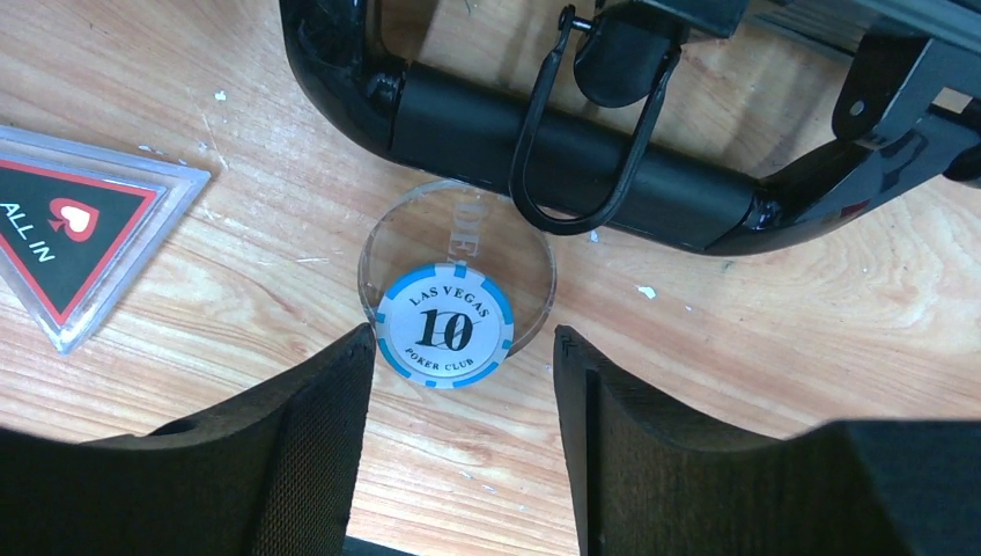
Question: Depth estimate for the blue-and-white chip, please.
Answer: Approximately 13.7 cm.

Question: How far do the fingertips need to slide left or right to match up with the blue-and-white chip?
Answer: Estimate: 0.5 cm to the left.

